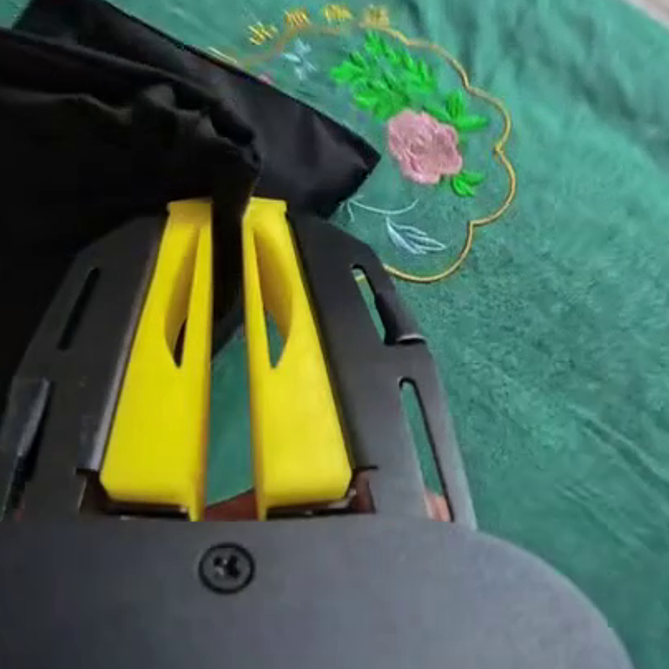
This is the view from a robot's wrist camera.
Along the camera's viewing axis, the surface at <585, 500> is 13.7 in out.
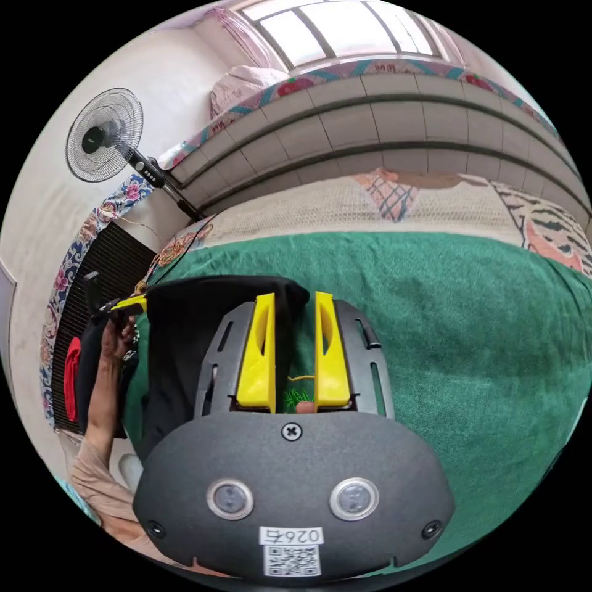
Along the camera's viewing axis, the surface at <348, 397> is 2.4 in out.
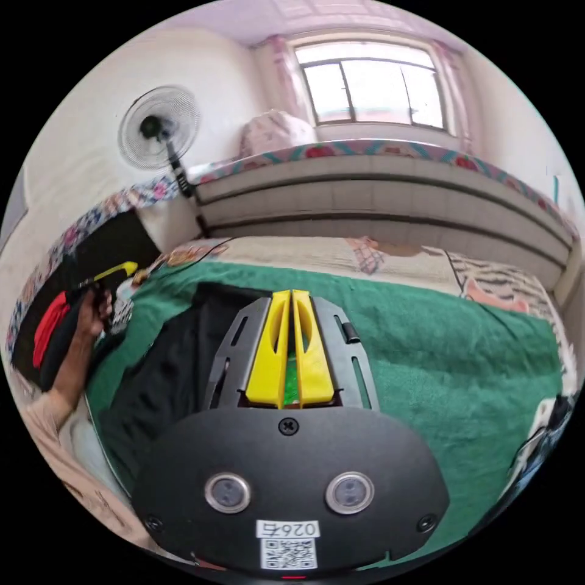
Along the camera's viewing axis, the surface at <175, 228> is 49.8 in out.
